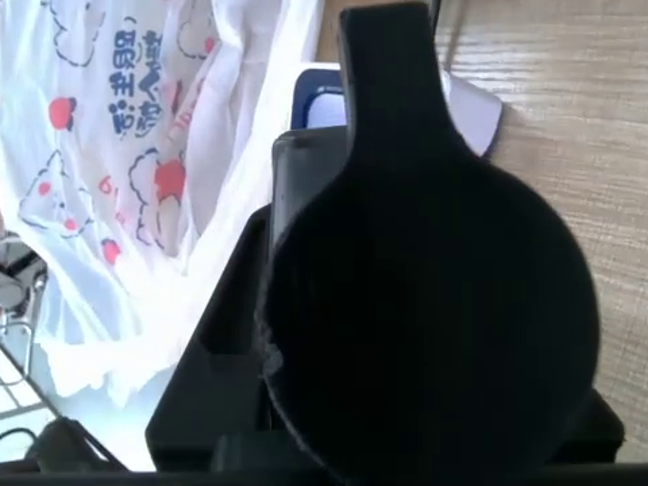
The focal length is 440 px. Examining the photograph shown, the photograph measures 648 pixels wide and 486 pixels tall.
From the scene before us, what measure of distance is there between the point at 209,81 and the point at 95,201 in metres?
0.150

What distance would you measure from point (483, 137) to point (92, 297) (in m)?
0.299

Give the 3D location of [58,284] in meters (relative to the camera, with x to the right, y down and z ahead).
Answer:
(-0.211, 0.033, 0.341)

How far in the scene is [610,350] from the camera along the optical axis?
214 mm

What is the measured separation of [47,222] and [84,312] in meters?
0.089

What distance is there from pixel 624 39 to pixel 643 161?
60 millimetres

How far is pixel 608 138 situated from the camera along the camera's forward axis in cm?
21.7

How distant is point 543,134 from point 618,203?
50 mm

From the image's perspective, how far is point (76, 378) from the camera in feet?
0.965

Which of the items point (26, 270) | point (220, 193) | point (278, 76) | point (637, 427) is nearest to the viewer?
point (637, 427)

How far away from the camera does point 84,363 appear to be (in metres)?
0.291

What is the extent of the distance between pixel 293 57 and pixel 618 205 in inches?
7.69

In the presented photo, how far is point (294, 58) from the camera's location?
0.885ft

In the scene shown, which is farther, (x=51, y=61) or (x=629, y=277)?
(x=51, y=61)

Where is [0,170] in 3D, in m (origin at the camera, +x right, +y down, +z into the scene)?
(-0.242, -0.054, 0.319)

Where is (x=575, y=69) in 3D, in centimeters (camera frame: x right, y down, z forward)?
(12.8, -8.8, 22.6)

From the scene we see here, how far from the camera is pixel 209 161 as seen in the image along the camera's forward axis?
39.5 centimetres

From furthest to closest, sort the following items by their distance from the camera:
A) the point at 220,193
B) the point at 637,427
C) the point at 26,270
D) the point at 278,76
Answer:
the point at 26,270, the point at 220,193, the point at 278,76, the point at 637,427

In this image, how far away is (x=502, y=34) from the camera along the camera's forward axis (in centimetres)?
24.9

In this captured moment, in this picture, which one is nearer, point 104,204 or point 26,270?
point 104,204

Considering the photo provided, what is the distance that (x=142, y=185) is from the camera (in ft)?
1.367

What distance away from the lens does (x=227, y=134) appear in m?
0.383

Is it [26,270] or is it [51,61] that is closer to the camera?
[51,61]
